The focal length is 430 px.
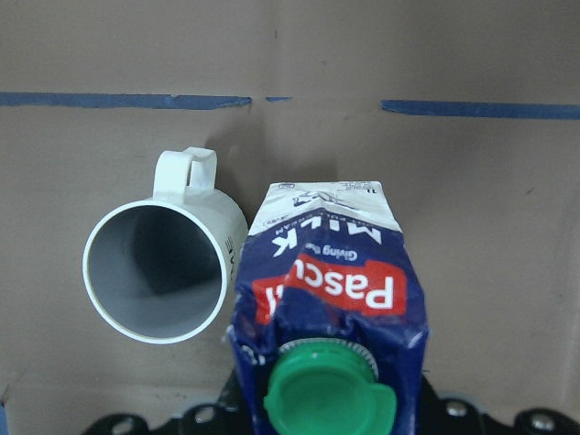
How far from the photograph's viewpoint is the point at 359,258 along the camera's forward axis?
0.147 metres

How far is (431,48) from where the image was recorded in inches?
11.44

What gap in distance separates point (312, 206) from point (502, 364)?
241 millimetres

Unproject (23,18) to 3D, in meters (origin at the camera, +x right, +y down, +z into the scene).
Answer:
(-0.190, -0.142, 0.302)

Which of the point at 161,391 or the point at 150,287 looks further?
the point at 161,391

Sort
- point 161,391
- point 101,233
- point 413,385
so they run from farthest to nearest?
point 161,391 > point 101,233 > point 413,385

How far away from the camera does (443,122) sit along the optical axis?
0.986 ft

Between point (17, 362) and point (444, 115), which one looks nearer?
point (444, 115)

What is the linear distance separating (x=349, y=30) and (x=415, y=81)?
0.189 ft

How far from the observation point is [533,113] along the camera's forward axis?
29.6 cm

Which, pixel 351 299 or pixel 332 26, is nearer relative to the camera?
pixel 351 299

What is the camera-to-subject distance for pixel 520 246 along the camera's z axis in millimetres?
316

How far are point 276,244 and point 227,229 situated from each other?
0.097 metres

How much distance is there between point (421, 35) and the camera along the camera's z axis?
289 mm

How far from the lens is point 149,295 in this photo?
0.286 meters

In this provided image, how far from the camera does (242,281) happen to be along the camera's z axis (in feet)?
0.479

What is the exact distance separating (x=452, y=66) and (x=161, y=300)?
0.836 ft

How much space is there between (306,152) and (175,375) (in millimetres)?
215

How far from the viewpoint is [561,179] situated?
0.304 m

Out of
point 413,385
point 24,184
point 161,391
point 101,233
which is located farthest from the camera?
point 161,391

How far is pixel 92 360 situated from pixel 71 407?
2.05 inches

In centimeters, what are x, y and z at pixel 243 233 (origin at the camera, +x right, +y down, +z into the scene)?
(-3.2, 1.1, 29.5)

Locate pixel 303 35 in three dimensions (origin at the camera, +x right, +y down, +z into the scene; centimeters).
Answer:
(0.9, -12.6, 29.4)
